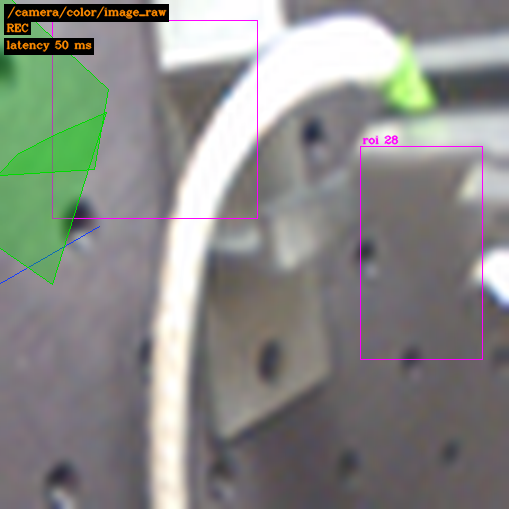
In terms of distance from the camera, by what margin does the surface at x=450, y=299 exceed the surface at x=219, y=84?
0.061 m.
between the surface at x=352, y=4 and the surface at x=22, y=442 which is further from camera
The surface at x=352, y=4.
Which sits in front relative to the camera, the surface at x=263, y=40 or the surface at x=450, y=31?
The surface at x=263, y=40.
